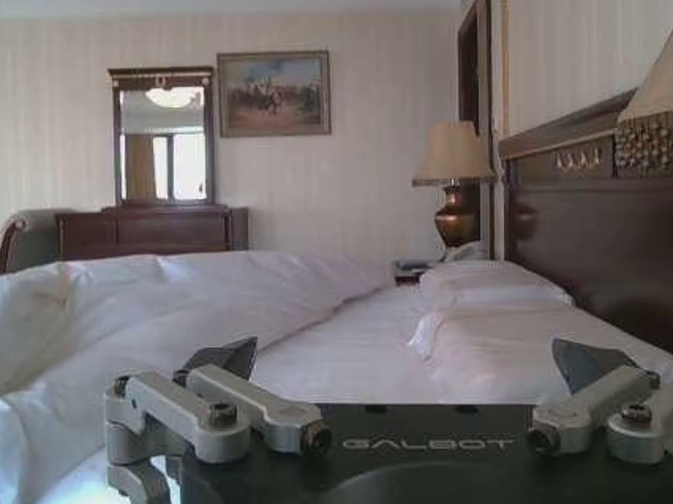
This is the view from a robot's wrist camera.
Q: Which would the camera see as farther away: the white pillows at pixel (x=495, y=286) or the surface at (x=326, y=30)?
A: surface at (x=326, y=30)
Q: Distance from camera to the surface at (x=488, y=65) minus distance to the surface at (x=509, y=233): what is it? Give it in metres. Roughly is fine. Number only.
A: 0.5
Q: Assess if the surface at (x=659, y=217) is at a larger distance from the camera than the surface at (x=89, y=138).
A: No
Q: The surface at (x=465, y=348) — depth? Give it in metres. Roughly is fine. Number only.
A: 1.2
